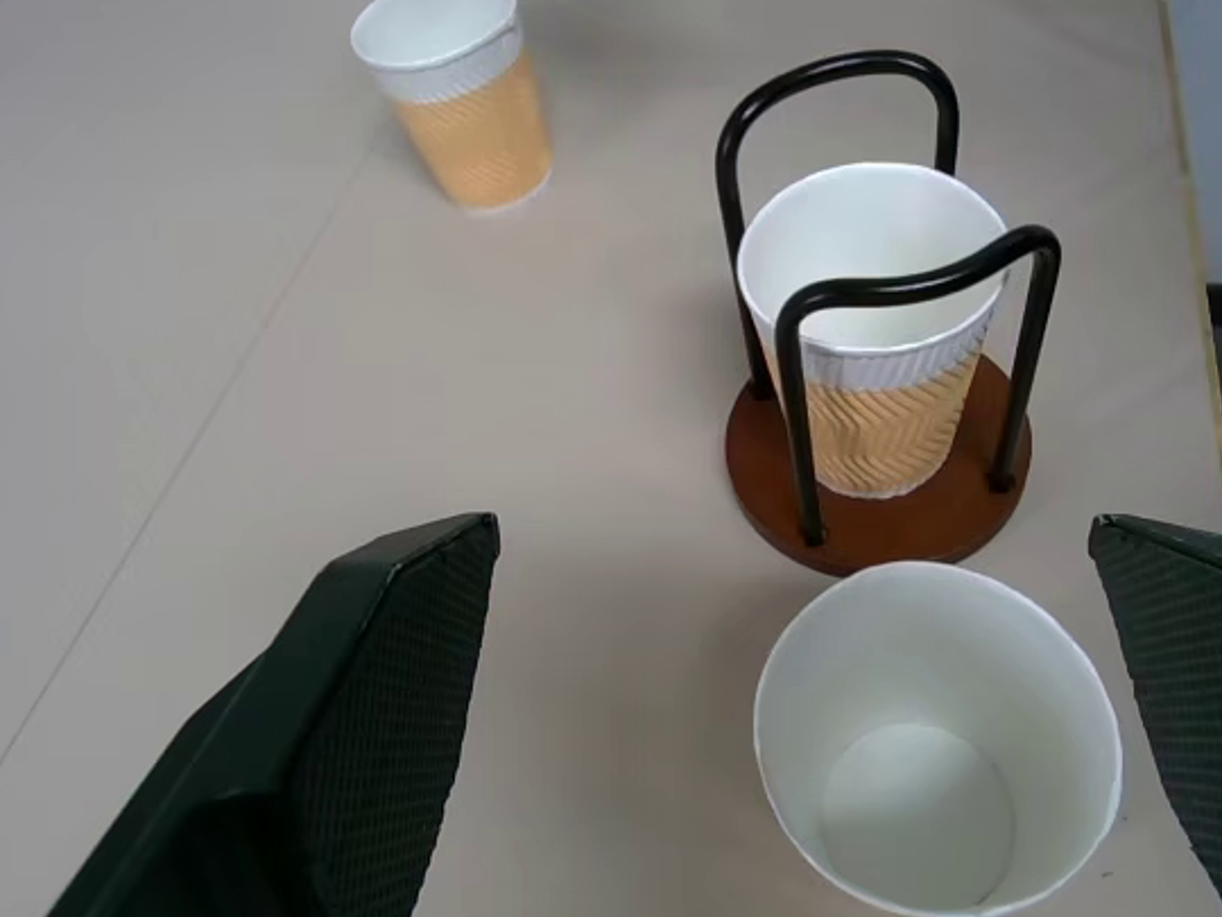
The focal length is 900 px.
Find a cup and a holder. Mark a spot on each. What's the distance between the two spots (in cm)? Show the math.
Cup: at (485, 98), depth ≈ 37.6 cm
Holder: at (967, 501), depth ≈ 29.7 cm
Difference across the image ≈ 24.7 cm
Depth difference = 37.6 - 29.7 = 7.9 cm
Straight-line distance = √(difference across the image² + depth difference²) = √(24.7² + 7.9²) = 25.9 cm
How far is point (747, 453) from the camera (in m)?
0.321
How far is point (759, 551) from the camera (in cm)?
30.9
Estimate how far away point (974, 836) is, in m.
0.245
